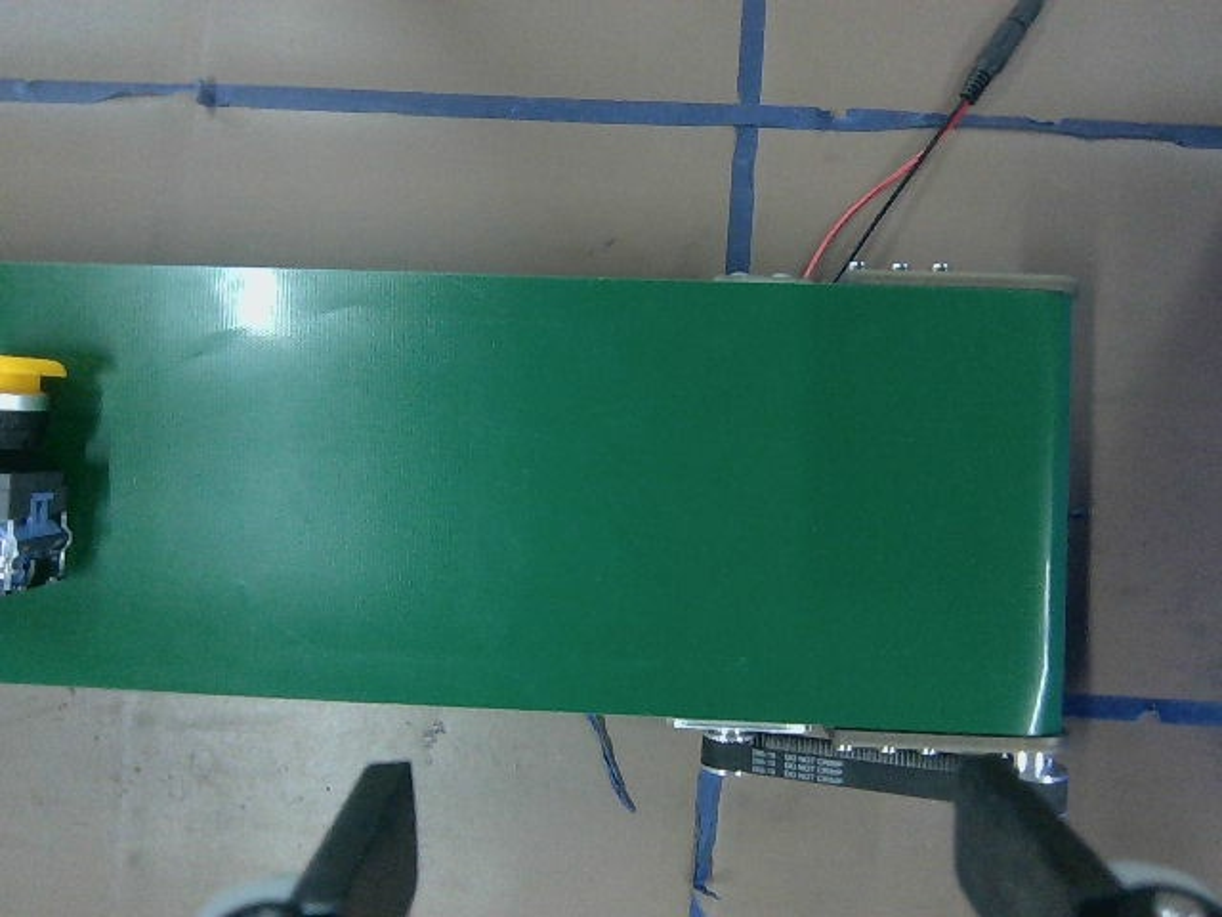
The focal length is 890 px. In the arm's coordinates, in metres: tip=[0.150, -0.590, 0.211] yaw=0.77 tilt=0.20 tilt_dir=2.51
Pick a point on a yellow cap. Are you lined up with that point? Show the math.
Yellow cap: pixel (23, 373)
Where the gripper would land: (667, 664)
Gap right in the image ≈ -0.219 m
Gap up in the image ≈ 0.105 m
Image right, in the arm's axes = (cos(yaw), sin(yaw)) = (cos(0.77), sin(0.77)) = (0.718, 0.696)
Image up, in the arm's axes = (-sin(yaw), cos(yaw)) = (-0.696, 0.718)
Move = gap right × image right + gap up × image up = -0.219 × (0.718, 0.696) + 0.105 × (-0.696, 0.718) = (-0.230, -0.077) m
New position = tip + move = (0.150, -0.590) + (-0.230, -0.077) = (-0.080, -0.667) m
Length of the move = √((-0.230)² + (-0.077)²) = 0.243 m
Lined up (within 0.02 m)? 0.243 ≥ 0.02, so no
